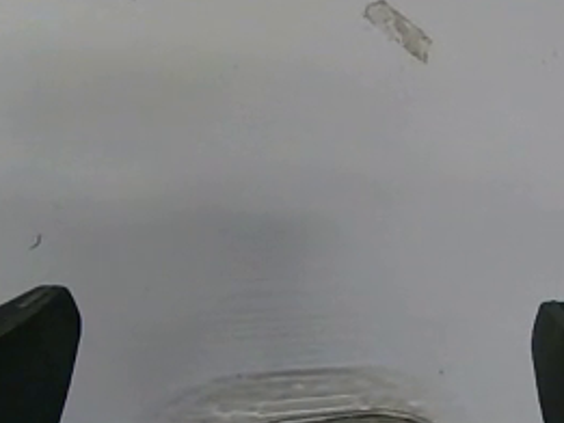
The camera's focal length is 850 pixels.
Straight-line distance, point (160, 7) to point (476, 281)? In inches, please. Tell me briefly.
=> Going straight from point (160, 7) to point (476, 281) covers 6.1 in.
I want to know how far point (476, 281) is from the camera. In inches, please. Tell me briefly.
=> The photo places point (476, 281) at a depth of 12.9 in.
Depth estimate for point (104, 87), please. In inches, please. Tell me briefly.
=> The z-distance from the camera to point (104, 87) is 10.7 in.
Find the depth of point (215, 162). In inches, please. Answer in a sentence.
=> Relative to the camera, point (215, 162) sits at a depth of 11.2 in.
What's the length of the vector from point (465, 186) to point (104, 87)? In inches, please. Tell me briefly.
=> distance from point (465, 186) to point (104, 87) is roughly 5.5 in
